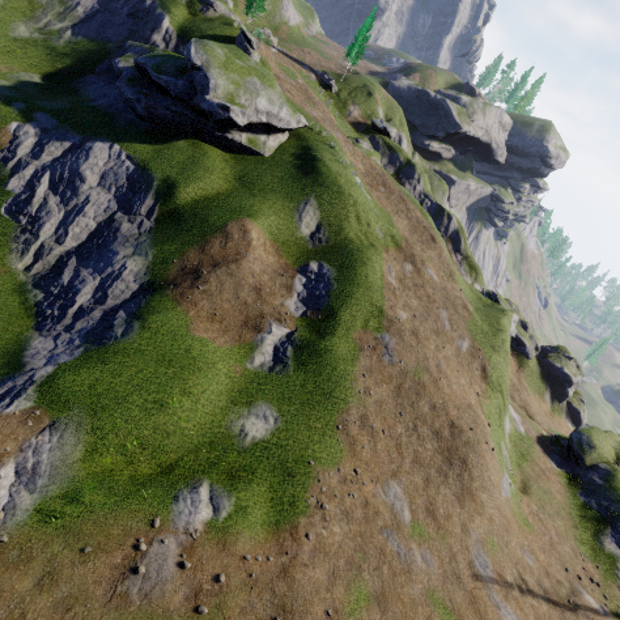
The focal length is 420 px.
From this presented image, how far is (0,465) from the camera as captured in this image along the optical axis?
54.6 ft

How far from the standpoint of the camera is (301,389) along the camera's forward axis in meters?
24.5

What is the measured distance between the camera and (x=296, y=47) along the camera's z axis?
62451 millimetres

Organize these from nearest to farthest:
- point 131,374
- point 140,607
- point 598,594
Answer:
point 140,607 < point 131,374 < point 598,594

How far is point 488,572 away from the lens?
2163 cm

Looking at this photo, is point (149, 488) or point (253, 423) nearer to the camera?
point (149, 488)

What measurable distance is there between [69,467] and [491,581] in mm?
19803

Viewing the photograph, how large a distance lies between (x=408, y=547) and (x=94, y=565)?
13.1 m

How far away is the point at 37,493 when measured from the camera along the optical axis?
1609cm

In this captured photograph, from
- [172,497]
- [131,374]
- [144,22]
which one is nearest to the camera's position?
[172,497]

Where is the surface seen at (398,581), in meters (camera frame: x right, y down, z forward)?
(3.75, 11.29, 18.82)

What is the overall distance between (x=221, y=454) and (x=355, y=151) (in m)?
36.6

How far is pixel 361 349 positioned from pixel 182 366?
37.3ft

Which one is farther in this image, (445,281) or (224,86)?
(445,281)

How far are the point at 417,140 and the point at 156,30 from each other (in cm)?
4334

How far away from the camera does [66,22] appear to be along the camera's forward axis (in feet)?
140

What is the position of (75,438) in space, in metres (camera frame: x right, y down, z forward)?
(-10.03, 5.39, 18.70)

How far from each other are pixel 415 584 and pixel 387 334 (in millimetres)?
14620

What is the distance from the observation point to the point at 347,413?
953 inches

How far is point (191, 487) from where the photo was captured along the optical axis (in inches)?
732

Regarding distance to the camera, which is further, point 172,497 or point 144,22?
point 144,22

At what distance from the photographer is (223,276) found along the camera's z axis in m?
28.3

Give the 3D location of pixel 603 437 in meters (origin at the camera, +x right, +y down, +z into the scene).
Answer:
(26.62, 11.31, 38.86)
